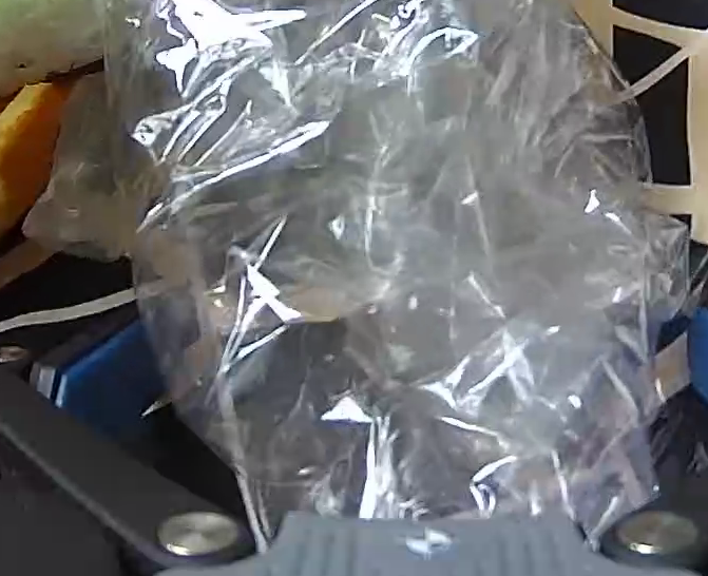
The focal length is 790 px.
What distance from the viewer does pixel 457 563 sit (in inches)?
2.38

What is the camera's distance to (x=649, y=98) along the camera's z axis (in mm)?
176

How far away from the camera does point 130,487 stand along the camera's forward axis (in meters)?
0.072

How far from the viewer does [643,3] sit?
19.5 centimetres

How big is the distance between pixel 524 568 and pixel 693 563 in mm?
14

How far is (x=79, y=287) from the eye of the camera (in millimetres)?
162

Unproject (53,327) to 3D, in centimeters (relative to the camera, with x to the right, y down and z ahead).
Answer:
(-6.3, 1.0, 15.7)

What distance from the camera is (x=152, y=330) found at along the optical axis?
12.2 cm

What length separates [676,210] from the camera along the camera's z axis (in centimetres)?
15.8

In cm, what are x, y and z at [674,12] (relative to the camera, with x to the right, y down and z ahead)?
(8.7, -7.3, 19.2)

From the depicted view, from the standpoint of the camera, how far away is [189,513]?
69mm

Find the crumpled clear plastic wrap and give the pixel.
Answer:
[396, 206]
